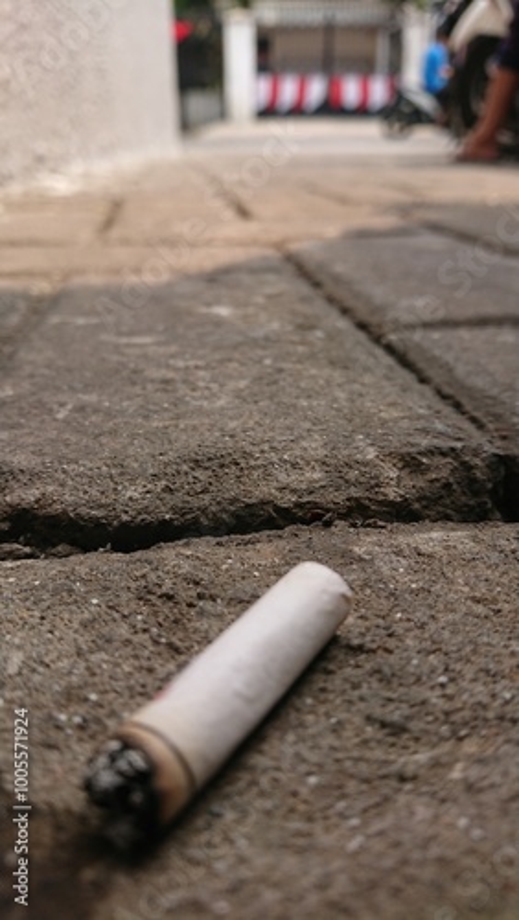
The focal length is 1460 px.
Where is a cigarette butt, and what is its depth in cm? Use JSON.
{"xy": [214, 703], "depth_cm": 9.7}
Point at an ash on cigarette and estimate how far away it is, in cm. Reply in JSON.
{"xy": [124, 793], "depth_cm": 9.6}
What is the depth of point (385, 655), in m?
0.106
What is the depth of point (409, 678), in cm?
10.4
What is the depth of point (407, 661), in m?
0.105
